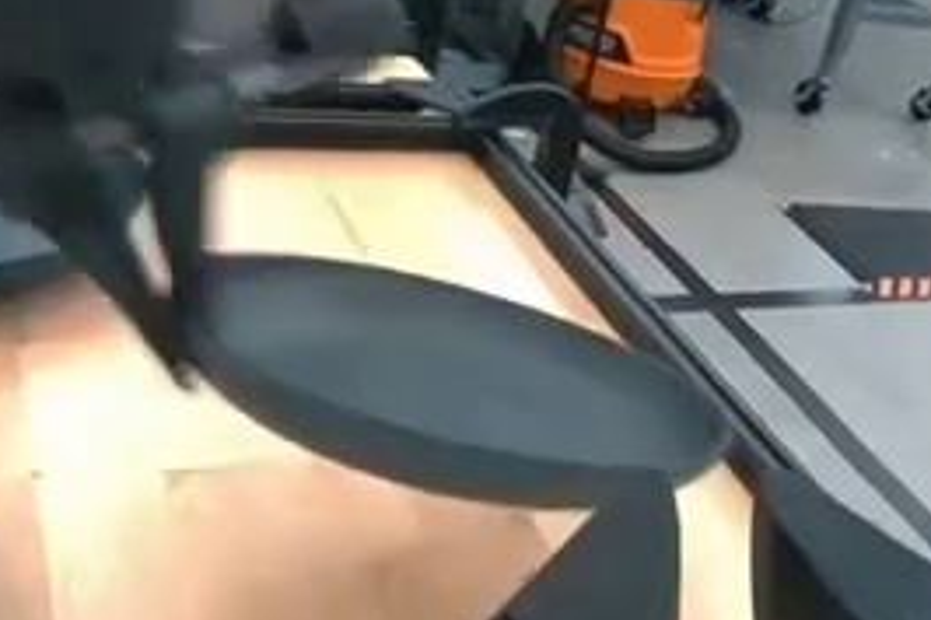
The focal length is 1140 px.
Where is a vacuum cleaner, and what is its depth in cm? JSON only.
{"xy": [628, 40], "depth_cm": 314.6}
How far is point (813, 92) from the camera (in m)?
3.691
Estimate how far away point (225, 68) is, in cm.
32.3
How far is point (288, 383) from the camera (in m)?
0.310
